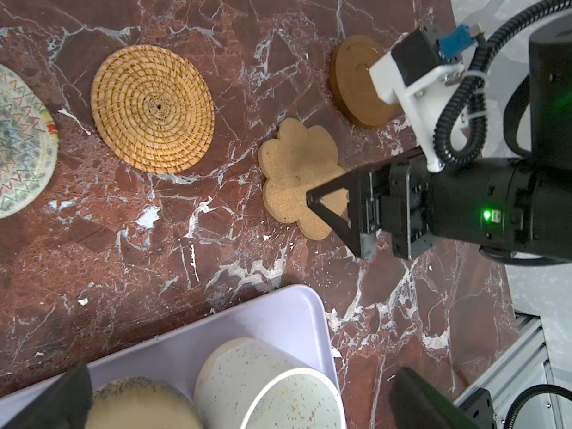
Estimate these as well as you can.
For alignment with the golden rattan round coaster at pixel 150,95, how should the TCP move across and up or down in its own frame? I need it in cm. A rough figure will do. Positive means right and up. -7, 5
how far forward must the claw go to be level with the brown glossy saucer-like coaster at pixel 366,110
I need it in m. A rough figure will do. 0.34
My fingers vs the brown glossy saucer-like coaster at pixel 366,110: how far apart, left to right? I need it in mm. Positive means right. 162
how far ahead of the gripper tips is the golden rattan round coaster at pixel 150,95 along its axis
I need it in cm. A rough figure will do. 22
